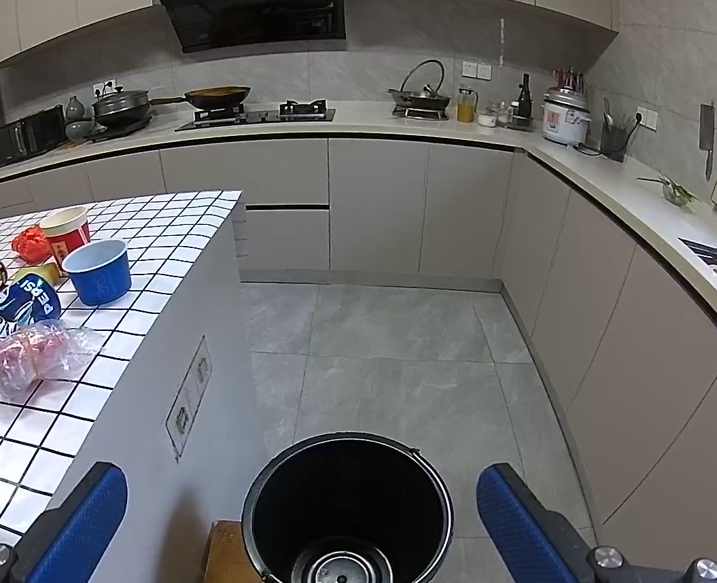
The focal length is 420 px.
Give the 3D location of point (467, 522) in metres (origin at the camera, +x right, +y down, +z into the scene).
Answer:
(0.337, 0.652, 1.052)

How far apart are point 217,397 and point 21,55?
8.137 feet

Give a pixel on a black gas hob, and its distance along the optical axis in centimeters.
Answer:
(259,114), 185.4 centimeters

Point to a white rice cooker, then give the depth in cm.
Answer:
(565, 125), 167.6 cm

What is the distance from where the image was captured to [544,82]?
199.0cm

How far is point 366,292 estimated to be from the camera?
2052mm

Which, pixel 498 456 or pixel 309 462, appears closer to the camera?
pixel 309 462

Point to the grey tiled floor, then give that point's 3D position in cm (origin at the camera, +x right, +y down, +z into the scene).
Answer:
(399, 339), at (17.7, 20.0, 176.3)

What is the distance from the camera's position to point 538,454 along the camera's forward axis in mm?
1267

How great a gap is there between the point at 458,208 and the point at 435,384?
813 millimetres

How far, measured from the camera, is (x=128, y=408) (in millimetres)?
342

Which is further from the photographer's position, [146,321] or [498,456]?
[498,456]

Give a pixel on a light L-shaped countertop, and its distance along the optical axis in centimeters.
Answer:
(603,175), 129.2 centimeters

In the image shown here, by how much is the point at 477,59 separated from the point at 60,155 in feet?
7.328

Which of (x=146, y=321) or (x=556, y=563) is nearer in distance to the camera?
(x=556, y=563)

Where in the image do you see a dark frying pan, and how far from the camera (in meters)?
(215,96), 1.773 meters

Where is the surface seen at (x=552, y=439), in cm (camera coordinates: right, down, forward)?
(71.4, 50.1, 132.0)

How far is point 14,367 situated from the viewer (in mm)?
257

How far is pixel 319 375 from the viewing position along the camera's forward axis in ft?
5.091

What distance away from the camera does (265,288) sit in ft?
6.753

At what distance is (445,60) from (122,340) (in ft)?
7.174

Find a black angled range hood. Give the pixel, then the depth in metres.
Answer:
[253,9], 1.685 metres

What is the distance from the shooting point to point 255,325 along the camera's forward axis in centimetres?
180.8
